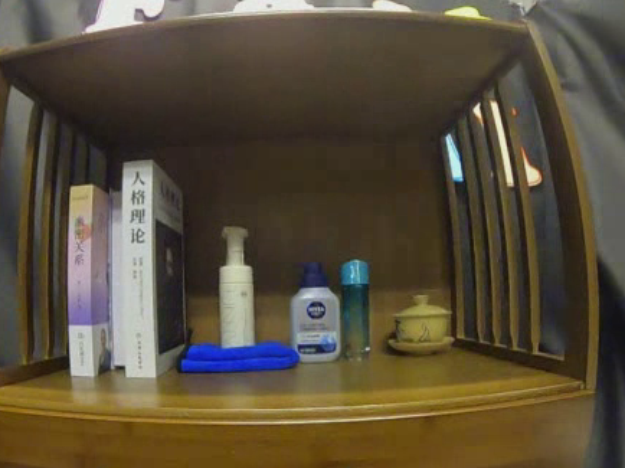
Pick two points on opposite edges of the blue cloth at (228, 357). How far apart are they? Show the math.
Real span ≈ 12.9 cm
Endpoints: (182, 357), (297, 357)
Span in pixels = 297 − 182 = 115 px
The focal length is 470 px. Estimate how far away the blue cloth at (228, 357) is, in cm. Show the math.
Depth = focal length × real span ÷ span in pixels = 470 × 12.9 ÷ 115 = 52.7 cm
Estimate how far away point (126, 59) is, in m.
0.42
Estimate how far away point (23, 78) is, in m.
0.42
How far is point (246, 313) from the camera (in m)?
0.59
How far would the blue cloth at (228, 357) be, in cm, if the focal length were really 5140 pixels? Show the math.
Depth = focal length × real span ÷ span in pixels = 5140 × 12.9 ÷ 115 = 576.6 cm
